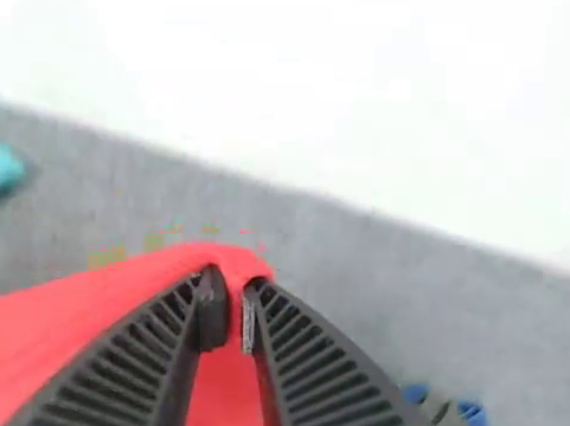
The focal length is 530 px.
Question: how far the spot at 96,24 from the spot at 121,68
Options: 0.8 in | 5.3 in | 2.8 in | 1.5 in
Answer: 1.5 in

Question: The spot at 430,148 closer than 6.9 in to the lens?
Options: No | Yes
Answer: No

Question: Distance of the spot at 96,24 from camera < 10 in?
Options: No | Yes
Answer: No

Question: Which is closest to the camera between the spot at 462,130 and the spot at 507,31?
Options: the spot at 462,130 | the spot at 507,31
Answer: the spot at 507,31

